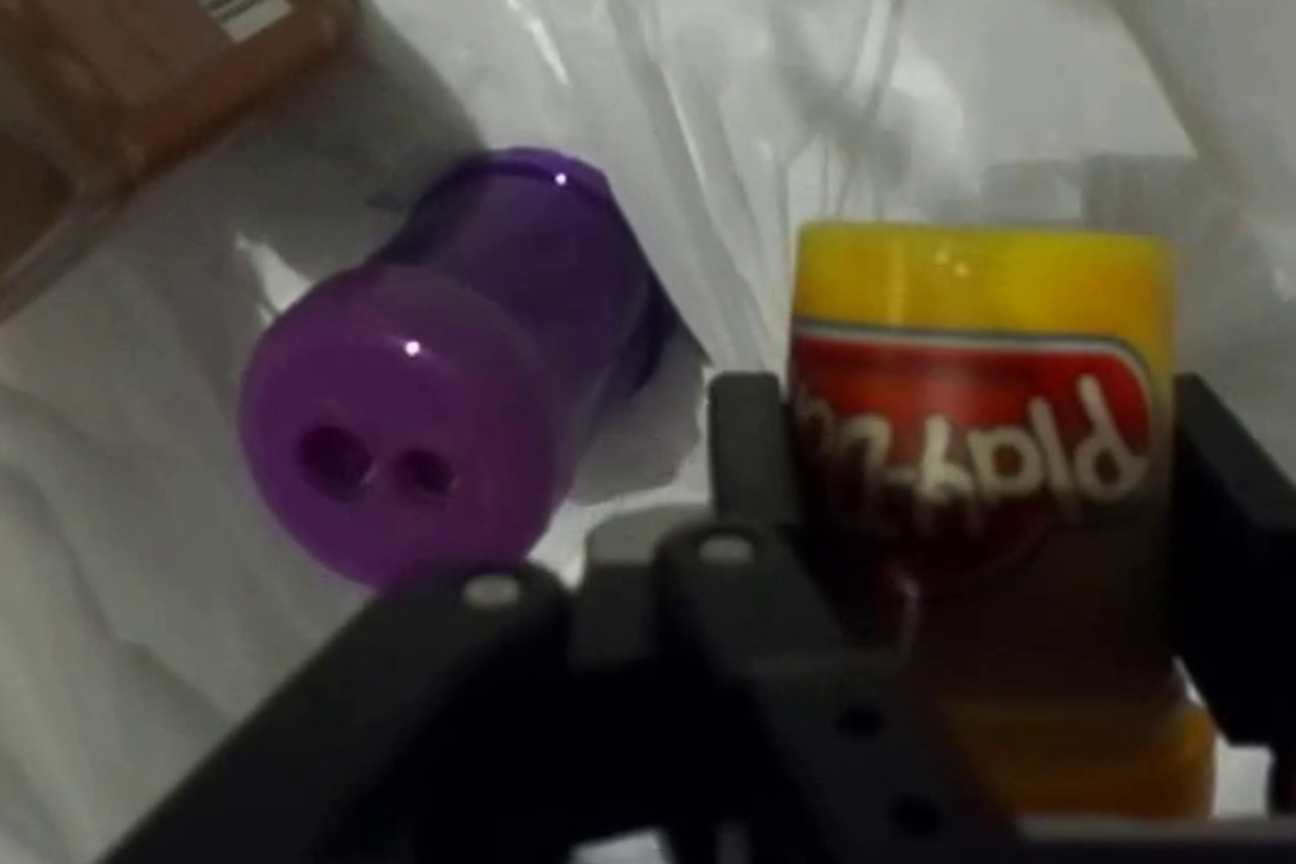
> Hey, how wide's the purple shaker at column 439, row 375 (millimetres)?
39 millimetres
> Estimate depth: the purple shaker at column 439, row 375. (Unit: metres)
0.193 metres
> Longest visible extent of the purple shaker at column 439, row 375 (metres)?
0.065 metres
